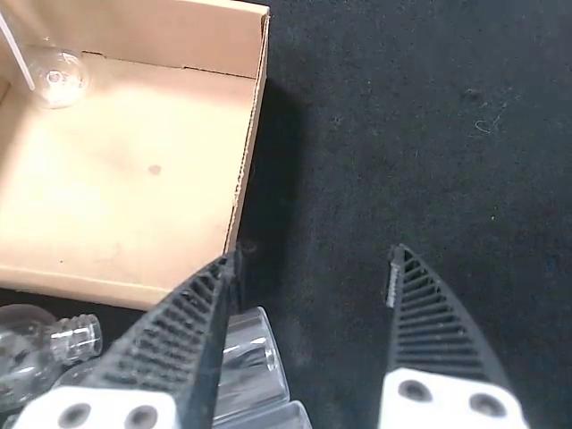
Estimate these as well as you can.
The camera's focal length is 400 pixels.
The estimated depth of the bottle @ column 54, row 77 from the camera is 24.3 cm.
The camera's distance to the spot at column 276, row 105 comes out to 24.7 cm.
When the spot at column 140, row 362 and the spot at column 275, row 252 are compared by camera distance, the farther is the spot at column 275, row 252.
Comparing how far the spot at column 462, row 340 and the spot at column 312, row 246 are from the camera, the nearer is the spot at column 462, row 340.
The depth of the spot at column 373, row 399 is 19.2 cm.
Measured from the camera, the spot at column 539, row 314 is 20.7 cm away.
